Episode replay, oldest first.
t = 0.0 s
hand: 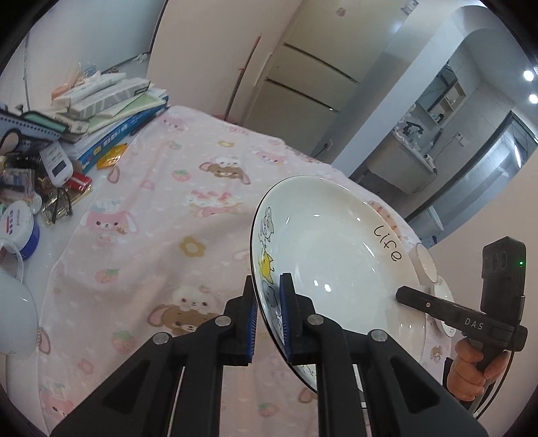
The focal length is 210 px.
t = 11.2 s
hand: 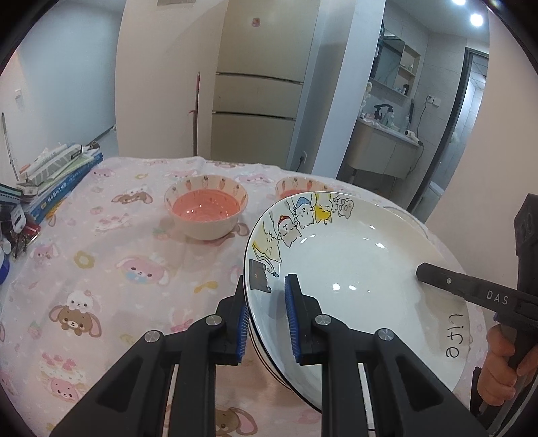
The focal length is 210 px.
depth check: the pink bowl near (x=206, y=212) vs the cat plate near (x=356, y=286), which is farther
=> The pink bowl
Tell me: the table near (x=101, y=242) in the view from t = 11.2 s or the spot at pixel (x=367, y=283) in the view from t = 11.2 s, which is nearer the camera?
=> The spot at pixel (x=367, y=283) in the view from t = 11.2 s
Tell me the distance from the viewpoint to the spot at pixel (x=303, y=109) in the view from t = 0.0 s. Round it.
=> Approx. 110 centimetres
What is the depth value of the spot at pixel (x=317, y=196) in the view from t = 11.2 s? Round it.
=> Approx. 18 centimetres
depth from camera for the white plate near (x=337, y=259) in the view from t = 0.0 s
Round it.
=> Approx. 18 centimetres
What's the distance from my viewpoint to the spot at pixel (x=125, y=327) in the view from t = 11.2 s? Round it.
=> Approx. 17 centimetres
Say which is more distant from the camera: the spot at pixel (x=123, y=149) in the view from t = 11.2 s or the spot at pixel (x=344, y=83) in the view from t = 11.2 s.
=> The spot at pixel (x=123, y=149) in the view from t = 11.2 s
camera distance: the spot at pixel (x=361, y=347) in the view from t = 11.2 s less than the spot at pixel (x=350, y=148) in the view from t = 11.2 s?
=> Yes
